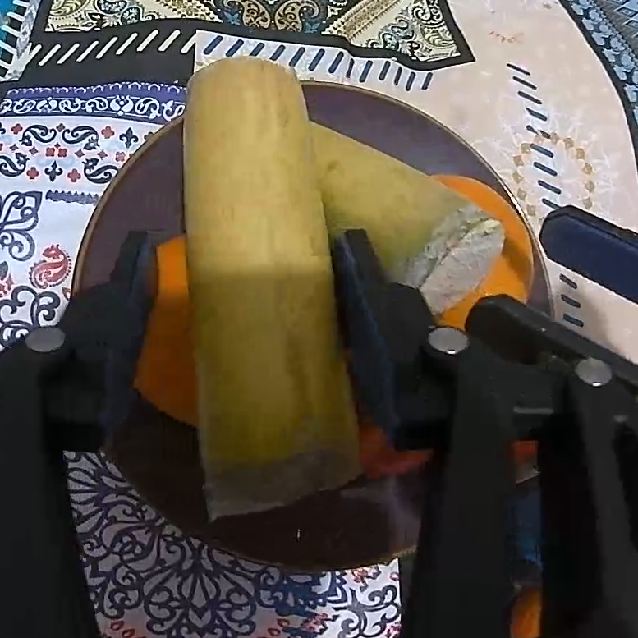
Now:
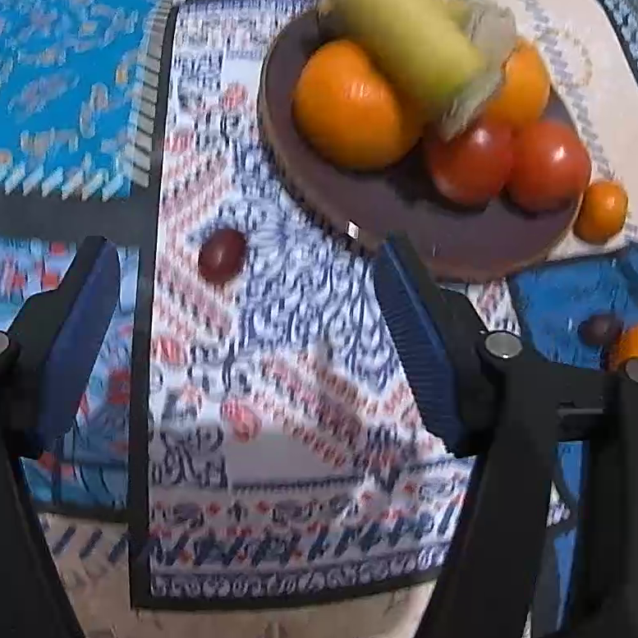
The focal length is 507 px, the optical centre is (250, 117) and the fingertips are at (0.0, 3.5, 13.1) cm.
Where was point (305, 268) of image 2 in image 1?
[126, 529]
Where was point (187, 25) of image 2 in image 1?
[6, 129]
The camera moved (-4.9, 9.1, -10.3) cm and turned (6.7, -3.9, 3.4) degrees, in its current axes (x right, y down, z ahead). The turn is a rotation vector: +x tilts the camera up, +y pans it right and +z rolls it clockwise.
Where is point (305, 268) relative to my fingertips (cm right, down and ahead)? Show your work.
In image 1: (126, 529)
Lens distortion: too large to triangulate
Depth by eye ≈ 21.4 cm
Right of the camera ≈ 2.4 cm
Down from the camera ≈ 6.6 cm
From the fingertips = (right, down, depth) − fingertips = (2.4, 6.6, 21.4) − (0.0, 3.5, 13.1) = (2.4, 3.1, 8.3) cm
If I closed now, would that point be between the fingertips? no
